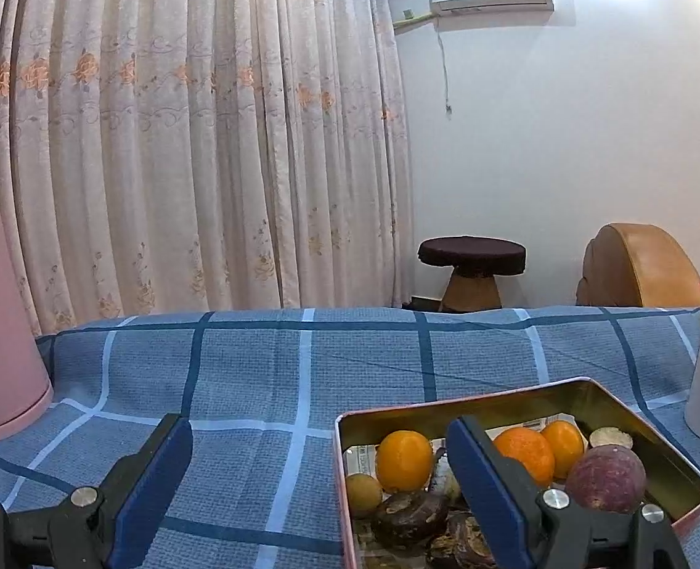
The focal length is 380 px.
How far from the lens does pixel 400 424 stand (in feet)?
0.757

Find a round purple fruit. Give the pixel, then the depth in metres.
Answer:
(606, 477), 0.147 metres

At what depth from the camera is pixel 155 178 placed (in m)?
1.055

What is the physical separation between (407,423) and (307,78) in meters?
1.700

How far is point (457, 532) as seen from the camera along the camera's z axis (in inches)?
5.75

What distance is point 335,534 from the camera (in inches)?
7.07

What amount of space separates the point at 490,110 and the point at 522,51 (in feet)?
1.616

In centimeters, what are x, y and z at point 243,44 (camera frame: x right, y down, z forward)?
(-36.8, -90.0, 115.9)

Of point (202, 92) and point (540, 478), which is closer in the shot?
point (540, 478)

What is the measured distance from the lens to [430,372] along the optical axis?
31.1cm

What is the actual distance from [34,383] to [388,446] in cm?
34.6

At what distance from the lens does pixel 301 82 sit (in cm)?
153.6

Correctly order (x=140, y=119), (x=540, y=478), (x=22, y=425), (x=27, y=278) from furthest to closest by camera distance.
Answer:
1. (x=140, y=119)
2. (x=27, y=278)
3. (x=22, y=425)
4. (x=540, y=478)

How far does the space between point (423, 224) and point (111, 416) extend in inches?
98.94

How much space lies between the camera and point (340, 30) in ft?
5.809

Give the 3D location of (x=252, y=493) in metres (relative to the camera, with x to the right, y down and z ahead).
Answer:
(-0.060, 0.132, 0.208)

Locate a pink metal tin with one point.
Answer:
(682, 475)

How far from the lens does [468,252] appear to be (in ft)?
6.360

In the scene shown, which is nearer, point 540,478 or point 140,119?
point 540,478
